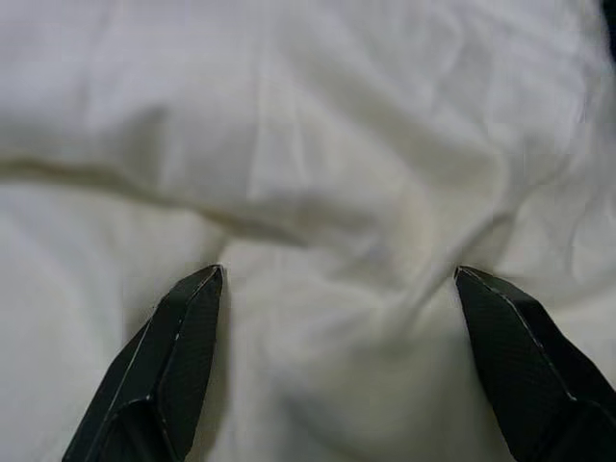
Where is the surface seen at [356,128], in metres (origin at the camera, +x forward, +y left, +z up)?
(0.104, -0.012, 0.026)

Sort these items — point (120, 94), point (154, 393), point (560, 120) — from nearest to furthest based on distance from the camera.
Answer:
point (154, 393), point (120, 94), point (560, 120)

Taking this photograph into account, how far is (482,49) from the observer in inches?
5.24

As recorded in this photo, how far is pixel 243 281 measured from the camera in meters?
0.106

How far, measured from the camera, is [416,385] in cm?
9.7

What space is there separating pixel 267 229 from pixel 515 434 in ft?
0.240

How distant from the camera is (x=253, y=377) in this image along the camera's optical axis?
95mm

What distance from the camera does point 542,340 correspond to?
0.245 feet

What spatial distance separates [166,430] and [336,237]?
0.191 feet

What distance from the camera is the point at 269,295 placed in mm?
105

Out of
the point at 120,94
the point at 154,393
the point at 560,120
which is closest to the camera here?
the point at 154,393

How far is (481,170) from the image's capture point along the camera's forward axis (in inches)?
4.36

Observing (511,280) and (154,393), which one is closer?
(154,393)

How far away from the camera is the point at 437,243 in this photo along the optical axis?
10.6cm

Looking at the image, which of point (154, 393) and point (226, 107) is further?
point (226, 107)

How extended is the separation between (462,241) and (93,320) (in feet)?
0.317

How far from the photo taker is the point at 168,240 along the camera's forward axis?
0.328 ft

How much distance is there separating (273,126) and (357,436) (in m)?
0.077

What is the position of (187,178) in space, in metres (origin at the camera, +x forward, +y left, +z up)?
(0.097, 0.031, 0.012)

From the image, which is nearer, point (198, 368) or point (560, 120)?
point (198, 368)

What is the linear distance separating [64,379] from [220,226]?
0.162 feet

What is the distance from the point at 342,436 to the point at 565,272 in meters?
0.080

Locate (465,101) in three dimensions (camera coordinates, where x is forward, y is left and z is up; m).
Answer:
(0.117, -0.047, 0.037)
